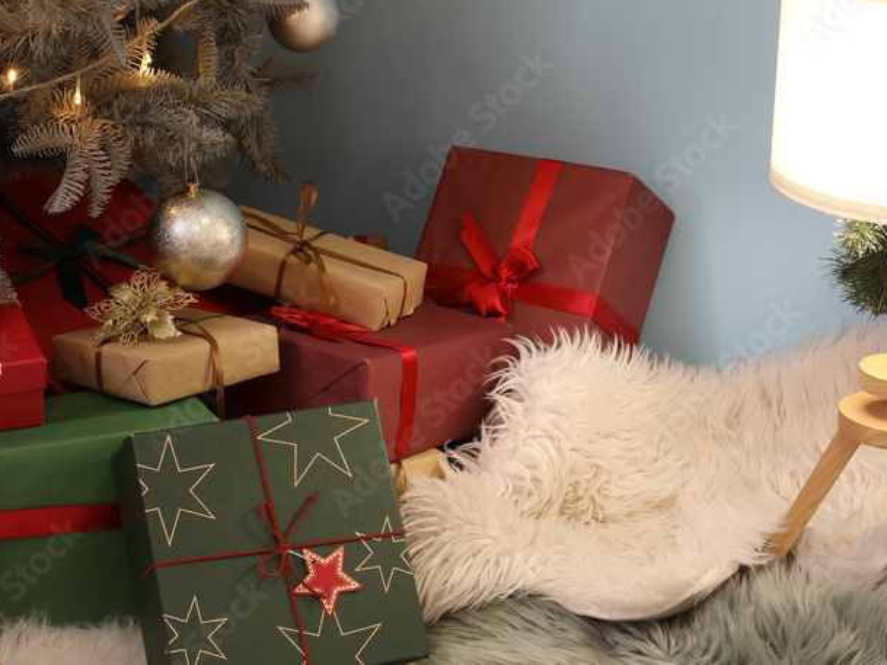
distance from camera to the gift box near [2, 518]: 1.24 metres
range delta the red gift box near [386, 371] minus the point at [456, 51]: -0.30 metres
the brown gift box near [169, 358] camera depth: 1.30 metres
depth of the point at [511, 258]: 1.49 metres
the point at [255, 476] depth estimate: 1.23 metres
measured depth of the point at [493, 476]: 1.37 metres
